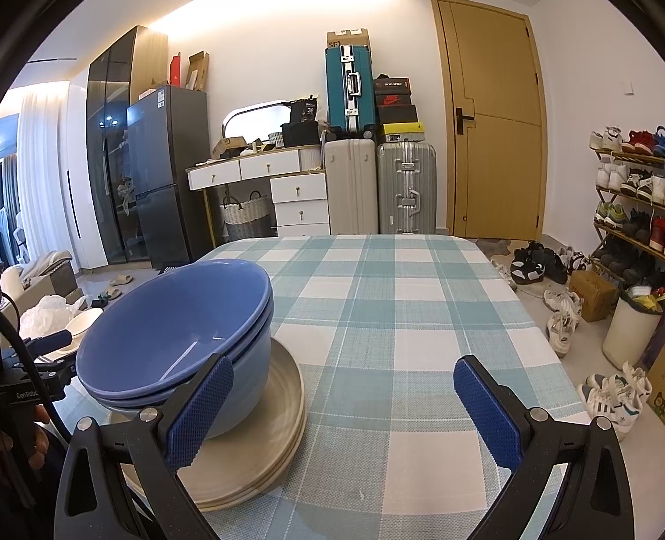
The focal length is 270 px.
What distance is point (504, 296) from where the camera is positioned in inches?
15.10

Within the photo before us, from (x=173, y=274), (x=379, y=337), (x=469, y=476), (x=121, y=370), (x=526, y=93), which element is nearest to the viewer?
(x=469, y=476)

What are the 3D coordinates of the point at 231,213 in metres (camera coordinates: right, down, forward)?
(-0.730, -0.412, 1.828)

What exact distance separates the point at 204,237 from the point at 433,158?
1.865 meters

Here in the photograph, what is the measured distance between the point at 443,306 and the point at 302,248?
0.398 meters

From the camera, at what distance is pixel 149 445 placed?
0.048m

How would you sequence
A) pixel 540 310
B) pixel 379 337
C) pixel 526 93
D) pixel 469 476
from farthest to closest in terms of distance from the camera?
pixel 526 93 > pixel 540 310 > pixel 379 337 > pixel 469 476

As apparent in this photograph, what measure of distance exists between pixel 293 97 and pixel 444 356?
7.264 ft

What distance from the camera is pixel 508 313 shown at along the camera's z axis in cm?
34.3

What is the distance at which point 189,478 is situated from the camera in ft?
0.496

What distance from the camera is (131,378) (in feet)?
0.572

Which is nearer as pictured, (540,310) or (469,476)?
(469,476)

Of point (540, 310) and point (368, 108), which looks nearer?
point (540, 310)

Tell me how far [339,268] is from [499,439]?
48.7 centimetres

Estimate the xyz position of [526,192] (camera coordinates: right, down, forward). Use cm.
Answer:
(170.4, -71.9, 185.8)

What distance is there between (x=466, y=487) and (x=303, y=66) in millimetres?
2441

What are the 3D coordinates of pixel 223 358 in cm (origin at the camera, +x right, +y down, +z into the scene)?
(-4.4, 3.5, 9.8)

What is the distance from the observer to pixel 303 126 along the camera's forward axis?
66.35 inches

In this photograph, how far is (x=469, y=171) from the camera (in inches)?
75.01

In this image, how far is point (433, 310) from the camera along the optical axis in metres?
0.377

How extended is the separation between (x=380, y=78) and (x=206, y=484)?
224.4 cm

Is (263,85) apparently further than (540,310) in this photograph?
Yes

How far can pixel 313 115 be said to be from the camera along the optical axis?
1739mm
